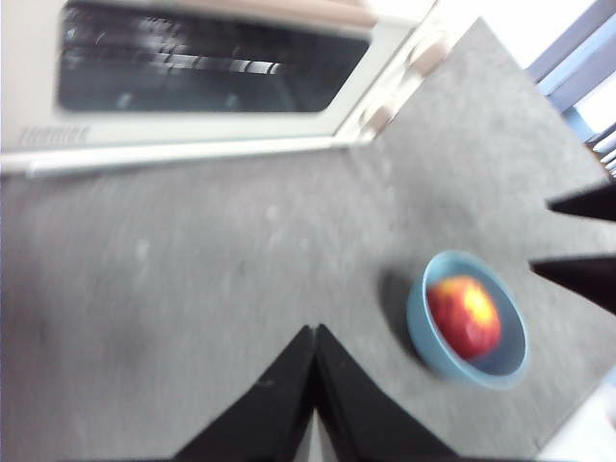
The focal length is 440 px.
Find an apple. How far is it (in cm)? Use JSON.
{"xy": [463, 314], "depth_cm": 38.2}
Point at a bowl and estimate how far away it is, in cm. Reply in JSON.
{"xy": [424, 321], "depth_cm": 37.8}
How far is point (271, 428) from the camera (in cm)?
7.4
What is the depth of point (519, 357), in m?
0.402
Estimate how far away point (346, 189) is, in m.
0.497
